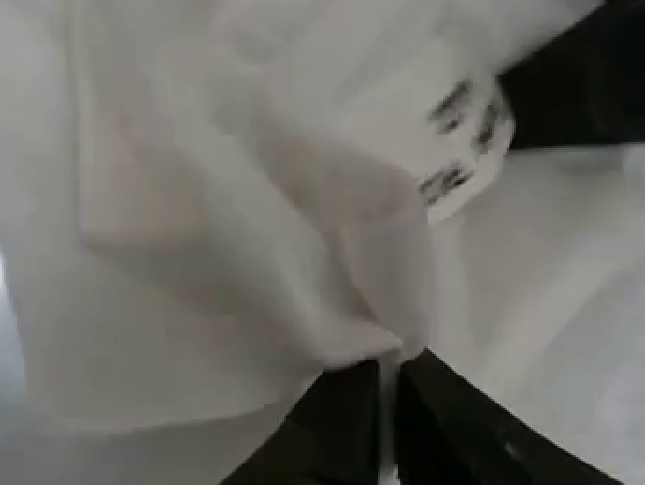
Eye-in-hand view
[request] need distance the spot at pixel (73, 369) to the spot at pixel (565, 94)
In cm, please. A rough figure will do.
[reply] I'd say 14 cm.
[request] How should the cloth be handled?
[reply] Pinch it gently and lift slowly so that it doesn't snag or tear.
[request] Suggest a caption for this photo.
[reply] A blurry close-up of pale fabric at the tips of a dark gripper.
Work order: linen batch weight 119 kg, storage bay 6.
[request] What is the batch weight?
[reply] 119 kg
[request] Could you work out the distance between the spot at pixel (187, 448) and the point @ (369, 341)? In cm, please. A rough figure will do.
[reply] 7 cm
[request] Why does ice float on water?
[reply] Ice is less dense than liquid water because its molecules are spaced further apart.
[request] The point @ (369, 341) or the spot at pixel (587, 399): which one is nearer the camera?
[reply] The point @ (369, 341) is nearer the lens.
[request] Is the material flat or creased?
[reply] It is creased, with folds gathering near the bottom centre.
